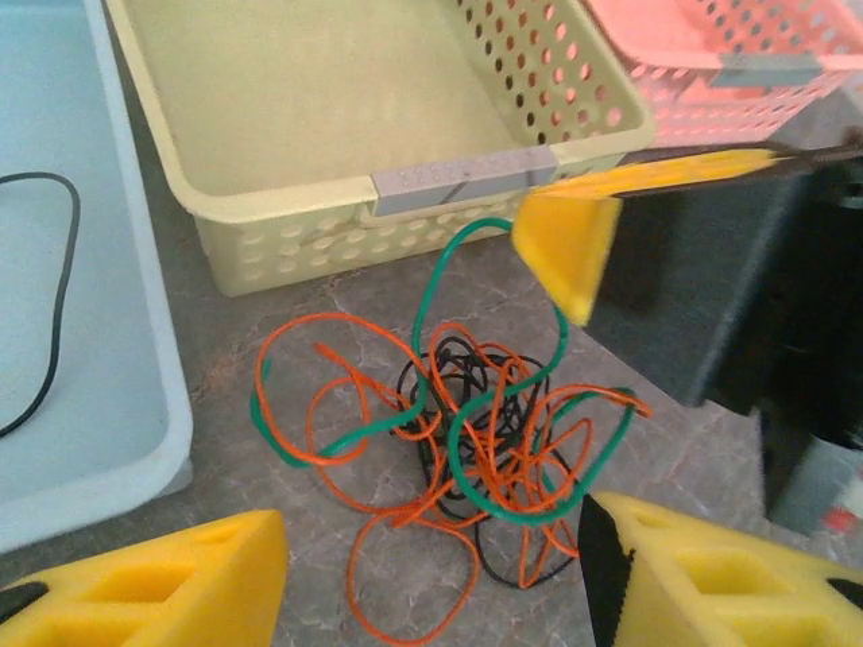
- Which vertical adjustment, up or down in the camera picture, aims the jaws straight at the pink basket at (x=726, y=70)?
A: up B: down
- A
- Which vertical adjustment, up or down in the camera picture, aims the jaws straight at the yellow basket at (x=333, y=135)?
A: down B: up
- B
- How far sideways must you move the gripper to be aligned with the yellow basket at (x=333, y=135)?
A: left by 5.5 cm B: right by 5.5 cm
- A
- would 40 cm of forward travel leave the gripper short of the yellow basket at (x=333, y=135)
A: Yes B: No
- B
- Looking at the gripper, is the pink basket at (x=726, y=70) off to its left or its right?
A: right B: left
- A
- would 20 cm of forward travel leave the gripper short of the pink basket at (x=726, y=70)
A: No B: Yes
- B
